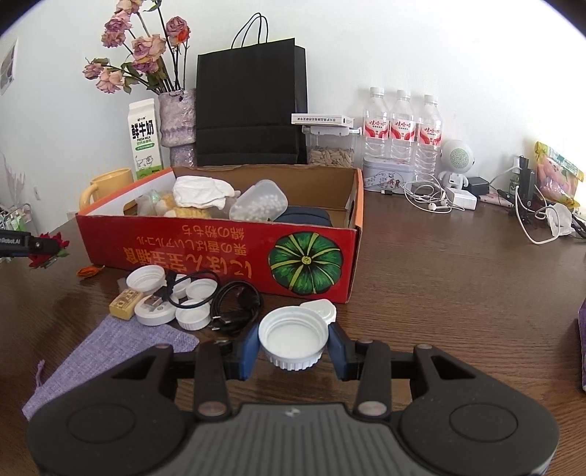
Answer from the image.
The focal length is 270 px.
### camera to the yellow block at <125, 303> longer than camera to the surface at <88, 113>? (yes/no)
No.

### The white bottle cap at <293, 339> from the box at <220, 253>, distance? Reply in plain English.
Between the white bottle cap at <293, 339> and the box at <220, 253>, the distance is 4.8 in.

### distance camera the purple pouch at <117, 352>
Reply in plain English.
Seen from the camera, the purple pouch at <117, 352> lies at a depth of 6.8 in.

